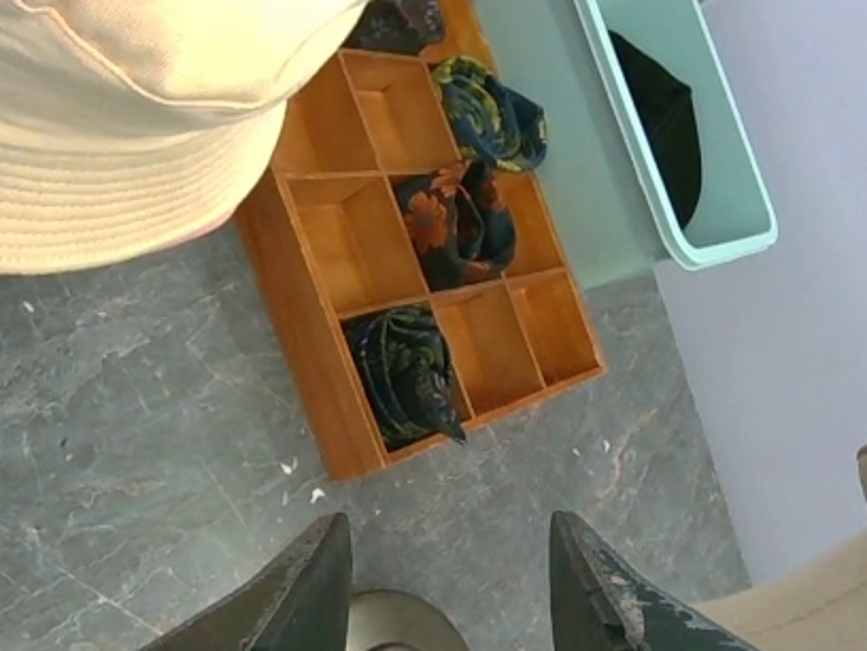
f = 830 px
Would a 8 inches advance of the TCP along its approach vector fall short of the beige hat near [13, 86]? Write 1 for yes and 0 for no. 0
Must the end effector translate rightward to align with the beige hat near [13, 86]? Write 1 for yes and 0 for no. 0
How far does the arm still need to advance before the fingertips are even with the wooden compartment box near [326, 235]? roughly 13.9 inches
